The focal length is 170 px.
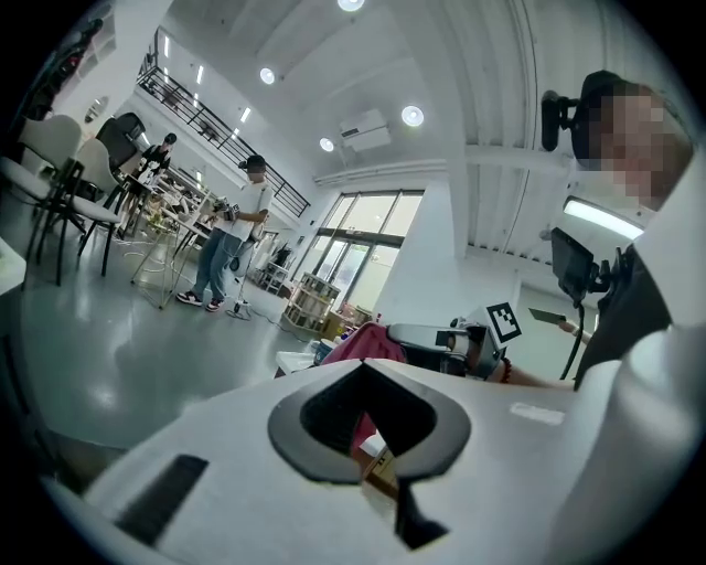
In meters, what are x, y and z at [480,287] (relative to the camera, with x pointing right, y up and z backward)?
(2.113, -0.197, -2.504)

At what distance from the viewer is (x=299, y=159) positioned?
18.765ft

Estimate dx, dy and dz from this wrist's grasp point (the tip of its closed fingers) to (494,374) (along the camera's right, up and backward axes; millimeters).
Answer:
(172, -77, -53)

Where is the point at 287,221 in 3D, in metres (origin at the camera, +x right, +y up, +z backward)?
(-2.803, 2.161, -6.031)

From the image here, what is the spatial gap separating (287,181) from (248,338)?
20.853 feet

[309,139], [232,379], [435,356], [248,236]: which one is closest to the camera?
[435,356]

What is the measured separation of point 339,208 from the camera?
6.114 m

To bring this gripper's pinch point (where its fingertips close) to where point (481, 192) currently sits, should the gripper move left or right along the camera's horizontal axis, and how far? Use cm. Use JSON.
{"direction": "right", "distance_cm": 155.7}

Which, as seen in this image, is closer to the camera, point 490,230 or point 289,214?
point 490,230

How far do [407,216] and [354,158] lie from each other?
343.5 cm

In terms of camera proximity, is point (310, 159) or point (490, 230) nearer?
point (490, 230)

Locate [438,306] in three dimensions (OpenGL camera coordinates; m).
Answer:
(1.418, -0.536, -2.761)

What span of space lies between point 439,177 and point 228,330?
542.4 cm

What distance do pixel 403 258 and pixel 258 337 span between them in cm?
299.2

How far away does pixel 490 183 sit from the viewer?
1.511 metres

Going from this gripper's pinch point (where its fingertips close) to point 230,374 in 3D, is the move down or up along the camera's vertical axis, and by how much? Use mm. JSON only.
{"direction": "down", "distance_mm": 561}

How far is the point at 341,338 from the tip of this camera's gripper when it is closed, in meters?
0.575

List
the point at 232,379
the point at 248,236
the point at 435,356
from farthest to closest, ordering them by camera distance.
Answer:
the point at 248,236, the point at 232,379, the point at 435,356

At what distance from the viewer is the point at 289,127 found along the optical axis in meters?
4.602

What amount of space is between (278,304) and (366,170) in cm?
488.0

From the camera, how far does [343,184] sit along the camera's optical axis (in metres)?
6.085

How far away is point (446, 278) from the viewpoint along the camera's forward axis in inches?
113.29

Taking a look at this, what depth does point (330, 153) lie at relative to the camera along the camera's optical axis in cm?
544.9

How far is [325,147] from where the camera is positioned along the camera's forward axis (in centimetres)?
482.2

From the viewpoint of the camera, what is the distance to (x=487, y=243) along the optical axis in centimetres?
247.0

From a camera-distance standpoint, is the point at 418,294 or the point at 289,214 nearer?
the point at 418,294

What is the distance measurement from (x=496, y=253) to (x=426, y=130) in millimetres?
3583
